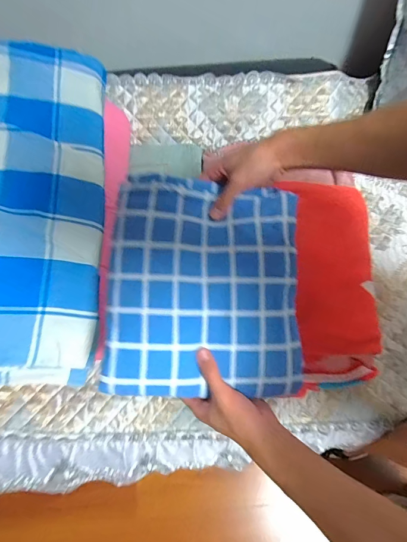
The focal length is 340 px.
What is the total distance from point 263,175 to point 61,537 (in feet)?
3.52

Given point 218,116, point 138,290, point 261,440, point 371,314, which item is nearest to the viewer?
point 261,440

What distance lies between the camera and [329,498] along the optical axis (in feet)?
1.05

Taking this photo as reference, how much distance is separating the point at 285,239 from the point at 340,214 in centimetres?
26.7

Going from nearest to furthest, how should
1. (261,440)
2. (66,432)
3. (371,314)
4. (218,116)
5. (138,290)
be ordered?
(261,440), (138,290), (371,314), (66,432), (218,116)

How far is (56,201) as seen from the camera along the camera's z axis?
555 millimetres

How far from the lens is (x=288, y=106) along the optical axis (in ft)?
2.58

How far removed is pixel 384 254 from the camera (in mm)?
781

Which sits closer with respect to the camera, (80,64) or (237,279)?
(237,279)

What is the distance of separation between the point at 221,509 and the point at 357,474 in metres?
0.40

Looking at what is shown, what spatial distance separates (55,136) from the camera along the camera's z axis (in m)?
0.59

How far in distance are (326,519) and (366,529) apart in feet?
0.11

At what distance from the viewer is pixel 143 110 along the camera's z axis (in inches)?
30.44

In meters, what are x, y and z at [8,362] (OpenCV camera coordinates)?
(-0.276, 0.130, 0.480)

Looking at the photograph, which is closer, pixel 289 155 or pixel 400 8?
pixel 289 155

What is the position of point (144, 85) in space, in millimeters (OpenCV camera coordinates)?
(-135, -423, 774)

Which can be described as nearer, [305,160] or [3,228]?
[305,160]

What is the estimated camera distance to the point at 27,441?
25.71 inches

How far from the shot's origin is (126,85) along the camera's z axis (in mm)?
773

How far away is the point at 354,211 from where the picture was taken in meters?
0.64

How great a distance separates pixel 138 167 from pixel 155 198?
402mm

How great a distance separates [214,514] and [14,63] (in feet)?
3.87

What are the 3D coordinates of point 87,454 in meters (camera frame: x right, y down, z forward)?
(-0.226, 0.359, 0.664)
